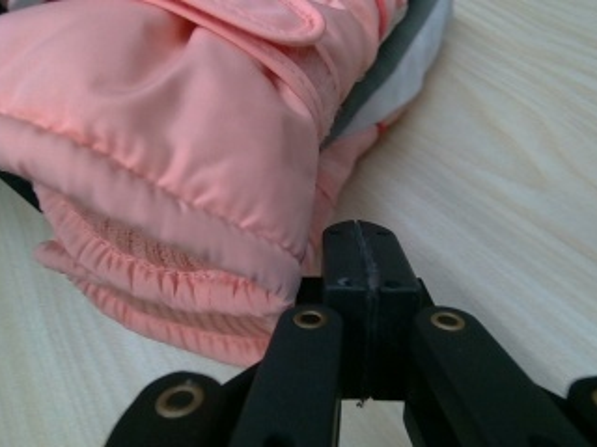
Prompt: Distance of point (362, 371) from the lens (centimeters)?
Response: approximately 7.8 centimeters

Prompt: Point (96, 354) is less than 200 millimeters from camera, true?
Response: yes

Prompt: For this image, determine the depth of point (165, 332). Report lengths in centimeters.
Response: approximately 13.6 centimeters

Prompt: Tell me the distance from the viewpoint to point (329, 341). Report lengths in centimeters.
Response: approximately 6.5 centimeters

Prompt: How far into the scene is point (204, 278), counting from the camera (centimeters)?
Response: approximately 9.8 centimeters

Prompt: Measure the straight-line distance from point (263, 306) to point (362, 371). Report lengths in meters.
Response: approximately 0.026 meters

